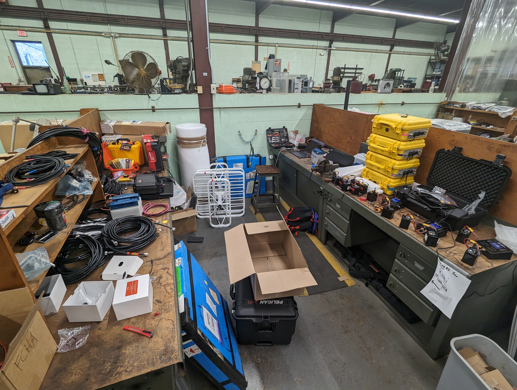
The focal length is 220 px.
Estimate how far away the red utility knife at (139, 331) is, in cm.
94.9
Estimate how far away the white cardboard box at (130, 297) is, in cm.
101.7
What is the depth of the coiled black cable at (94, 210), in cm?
173.6
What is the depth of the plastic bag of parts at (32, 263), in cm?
97.0
